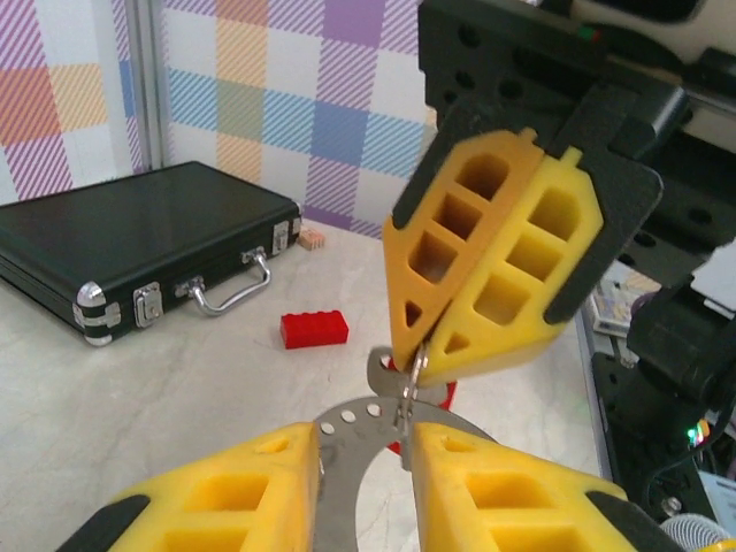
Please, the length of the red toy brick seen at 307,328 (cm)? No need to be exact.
approximately 7 centimeters
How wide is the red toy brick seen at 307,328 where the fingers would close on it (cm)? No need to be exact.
approximately 3 centimeters
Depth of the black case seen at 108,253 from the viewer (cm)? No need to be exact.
approximately 42 centimeters
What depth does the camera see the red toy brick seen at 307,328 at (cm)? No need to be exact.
approximately 45 centimeters
